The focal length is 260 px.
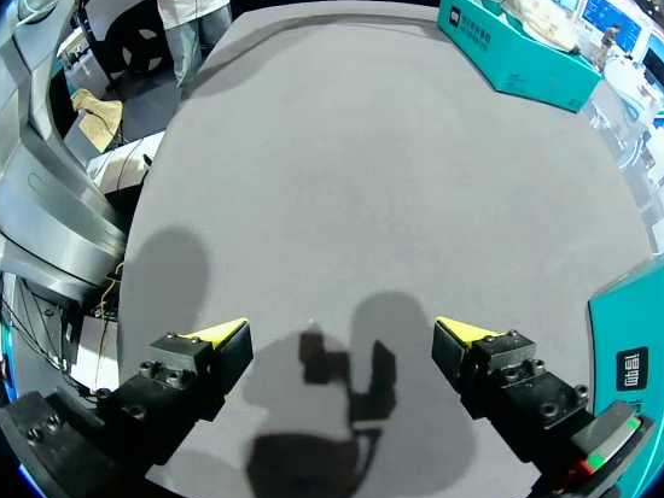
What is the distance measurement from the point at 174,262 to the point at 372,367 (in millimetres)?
242

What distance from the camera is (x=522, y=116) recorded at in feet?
1.062

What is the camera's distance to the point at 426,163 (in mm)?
288

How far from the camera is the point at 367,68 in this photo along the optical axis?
0.372 metres

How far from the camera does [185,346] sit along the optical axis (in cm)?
7.4

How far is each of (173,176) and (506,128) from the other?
1.707ft

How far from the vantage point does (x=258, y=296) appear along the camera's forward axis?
24.3cm

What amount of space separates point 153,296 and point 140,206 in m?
0.140

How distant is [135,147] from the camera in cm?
64.3

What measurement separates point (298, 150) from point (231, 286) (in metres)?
0.184

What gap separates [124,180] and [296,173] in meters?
0.702

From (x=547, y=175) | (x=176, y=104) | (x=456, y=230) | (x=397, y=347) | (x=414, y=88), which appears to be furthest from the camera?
(x=176, y=104)

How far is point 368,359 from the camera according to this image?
21.6 centimetres

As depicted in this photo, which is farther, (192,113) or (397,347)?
(192,113)

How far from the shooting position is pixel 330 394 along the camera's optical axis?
206 mm

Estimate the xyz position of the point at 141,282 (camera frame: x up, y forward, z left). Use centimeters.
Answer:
(-4.6, 25.1, 23.5)

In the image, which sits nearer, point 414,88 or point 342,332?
point 342,332

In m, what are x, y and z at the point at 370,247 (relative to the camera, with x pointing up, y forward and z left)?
(0.001, 0.254, -0.038)

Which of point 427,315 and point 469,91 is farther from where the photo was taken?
point 469,91

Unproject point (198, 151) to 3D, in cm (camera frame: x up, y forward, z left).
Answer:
(13.9, 31.8, 19.7)

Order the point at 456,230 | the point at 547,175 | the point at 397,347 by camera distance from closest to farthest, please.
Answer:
the point at 397,347
the point at 456,230
the point at 547,175

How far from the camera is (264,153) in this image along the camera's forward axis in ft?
1.004

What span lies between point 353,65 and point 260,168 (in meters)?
0.275
